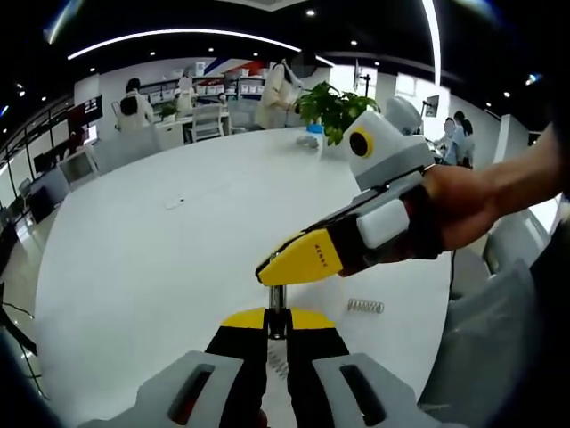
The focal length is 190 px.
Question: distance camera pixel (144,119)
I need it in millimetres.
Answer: 1545 millimetres from the camera.

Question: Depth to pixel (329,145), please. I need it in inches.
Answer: The depth is 28.4 inches.

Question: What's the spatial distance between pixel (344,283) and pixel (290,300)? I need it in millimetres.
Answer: Roughly 86 millimetres.

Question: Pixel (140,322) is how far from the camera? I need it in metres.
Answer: That's 0.174 metres.

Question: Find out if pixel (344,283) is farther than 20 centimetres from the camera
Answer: Yes

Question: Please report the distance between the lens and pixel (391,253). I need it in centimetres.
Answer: That's 11.4 centimetres.

